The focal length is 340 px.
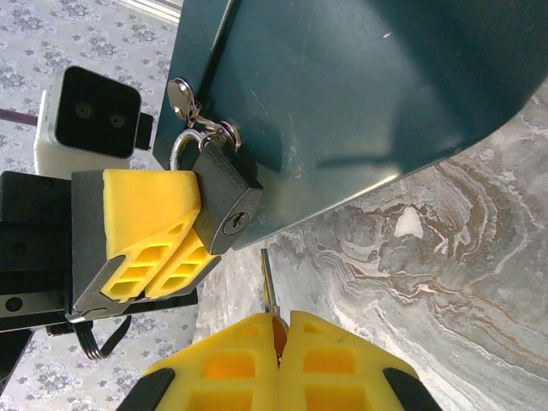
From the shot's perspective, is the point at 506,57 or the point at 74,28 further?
the point at 74,28

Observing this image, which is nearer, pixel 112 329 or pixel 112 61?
pixel 112 329

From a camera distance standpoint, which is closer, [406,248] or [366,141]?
[366,141]

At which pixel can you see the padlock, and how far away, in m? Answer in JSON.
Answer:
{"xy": [223, 193], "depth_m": 0.114}

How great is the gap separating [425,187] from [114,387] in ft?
2.254

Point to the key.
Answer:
(268, 276)

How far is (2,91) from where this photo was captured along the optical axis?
600 mm

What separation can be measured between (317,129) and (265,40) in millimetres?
26

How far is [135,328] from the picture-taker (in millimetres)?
646

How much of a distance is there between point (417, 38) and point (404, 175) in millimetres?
27

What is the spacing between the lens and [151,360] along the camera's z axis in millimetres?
651

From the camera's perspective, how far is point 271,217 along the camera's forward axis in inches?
4.99

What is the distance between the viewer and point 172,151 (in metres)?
0.141

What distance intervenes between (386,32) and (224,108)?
65mm

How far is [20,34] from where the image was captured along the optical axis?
0.617m

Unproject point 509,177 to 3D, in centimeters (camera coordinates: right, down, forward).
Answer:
(9.8, -1.2, 13.9)

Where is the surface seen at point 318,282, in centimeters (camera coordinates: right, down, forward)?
(3.4, 6.1, 26.3)

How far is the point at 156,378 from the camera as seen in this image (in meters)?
0.062

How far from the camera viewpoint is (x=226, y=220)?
0.115m
